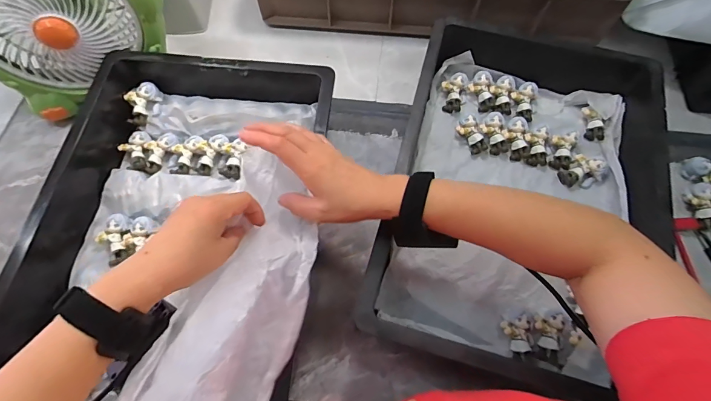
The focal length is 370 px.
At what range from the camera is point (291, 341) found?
0.341 meters

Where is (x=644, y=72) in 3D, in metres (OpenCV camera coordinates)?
(0.359, -0.158, 0.460)

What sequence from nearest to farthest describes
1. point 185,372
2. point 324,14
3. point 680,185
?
1. point 185,372
2. point 680,185
3. point 324,14

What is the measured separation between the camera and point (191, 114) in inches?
20.44

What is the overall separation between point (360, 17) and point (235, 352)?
53.3 cm

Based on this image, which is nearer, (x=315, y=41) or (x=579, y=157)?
(x=579, y=157)

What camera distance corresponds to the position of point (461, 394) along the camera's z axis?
31.7cm

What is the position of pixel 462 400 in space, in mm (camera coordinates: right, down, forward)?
(89, 167, 308)

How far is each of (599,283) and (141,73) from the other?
58.9 cm

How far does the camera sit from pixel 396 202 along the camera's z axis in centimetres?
34.9

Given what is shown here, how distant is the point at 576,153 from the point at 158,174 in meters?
0.563

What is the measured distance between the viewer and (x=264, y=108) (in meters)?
0.523

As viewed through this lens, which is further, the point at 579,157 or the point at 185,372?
the point at 579,157

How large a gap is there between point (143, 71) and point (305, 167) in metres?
0.338

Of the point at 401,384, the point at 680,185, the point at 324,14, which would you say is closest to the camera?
the point at 401,384

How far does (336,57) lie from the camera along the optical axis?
61.0cm

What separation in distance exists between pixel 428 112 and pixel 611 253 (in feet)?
1.071

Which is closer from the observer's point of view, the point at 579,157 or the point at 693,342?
the point at 693,342

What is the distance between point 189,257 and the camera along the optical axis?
0.299 m

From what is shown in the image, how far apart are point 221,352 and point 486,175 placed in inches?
15.65

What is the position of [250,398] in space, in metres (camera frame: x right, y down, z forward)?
(-0.092, 0.174, 0.326)

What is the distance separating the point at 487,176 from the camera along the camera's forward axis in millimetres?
512

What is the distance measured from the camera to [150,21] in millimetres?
476
